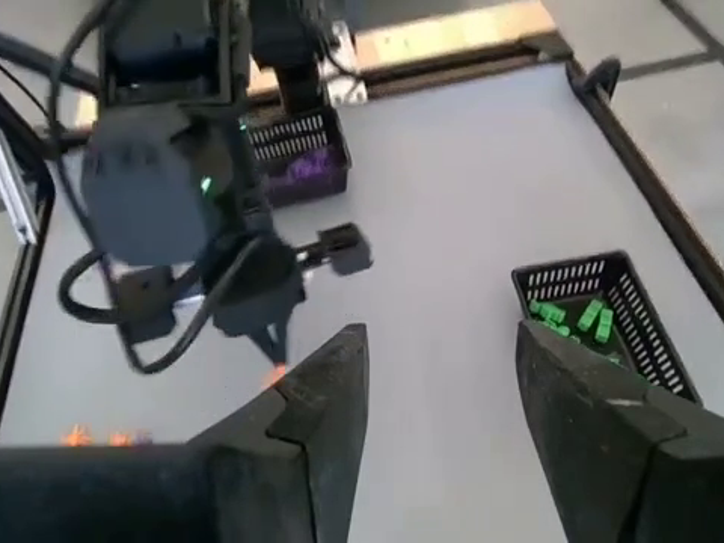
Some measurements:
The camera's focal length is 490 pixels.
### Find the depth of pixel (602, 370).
7.9 cm

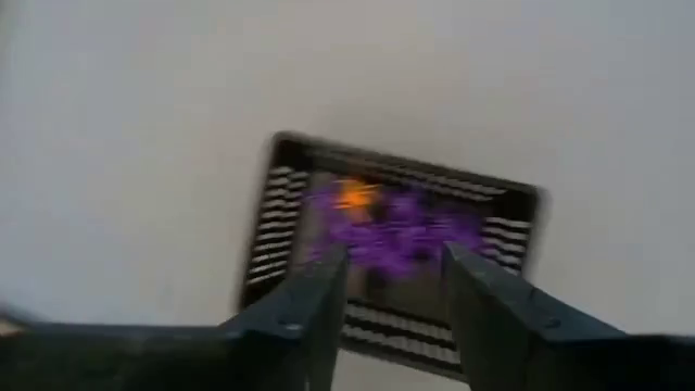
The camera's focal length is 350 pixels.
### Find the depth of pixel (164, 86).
26.7 cm

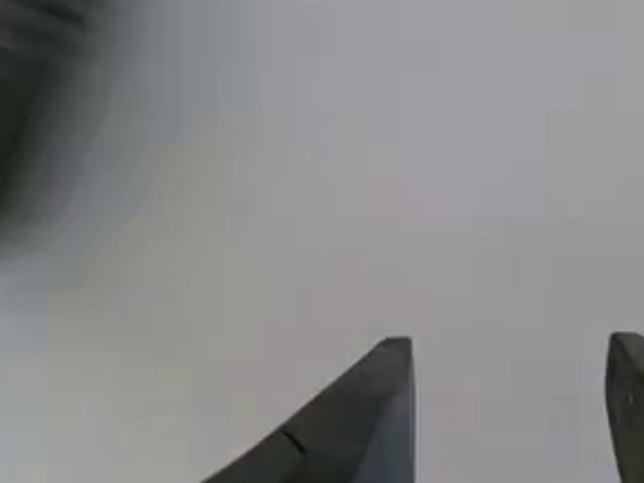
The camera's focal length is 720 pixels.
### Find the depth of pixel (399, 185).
19.5 cm

